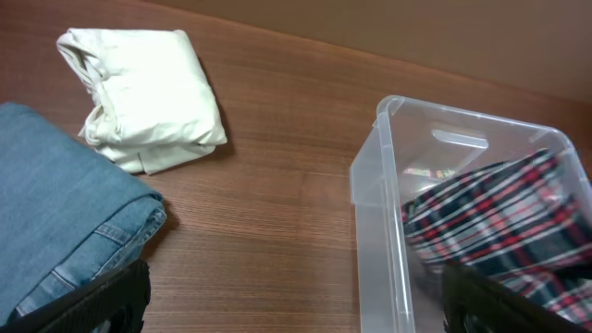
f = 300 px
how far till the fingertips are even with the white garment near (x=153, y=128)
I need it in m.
0.252 meters
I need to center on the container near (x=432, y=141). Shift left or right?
right
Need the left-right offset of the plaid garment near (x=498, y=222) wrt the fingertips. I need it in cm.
right 19.4 centimeters
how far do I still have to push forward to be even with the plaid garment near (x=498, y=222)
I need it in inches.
6.5 inches
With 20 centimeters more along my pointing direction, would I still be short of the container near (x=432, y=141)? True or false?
true
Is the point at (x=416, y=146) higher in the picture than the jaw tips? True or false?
true
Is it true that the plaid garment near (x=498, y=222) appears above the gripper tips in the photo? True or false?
true
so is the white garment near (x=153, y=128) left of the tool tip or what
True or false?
true
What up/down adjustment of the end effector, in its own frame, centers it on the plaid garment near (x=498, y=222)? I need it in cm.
down 10.2 centimeters
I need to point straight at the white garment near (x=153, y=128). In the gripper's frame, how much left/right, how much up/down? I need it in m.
left 0.163 meters, down 0.037 meters
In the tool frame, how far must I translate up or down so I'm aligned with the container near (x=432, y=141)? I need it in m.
down 0.074 meters
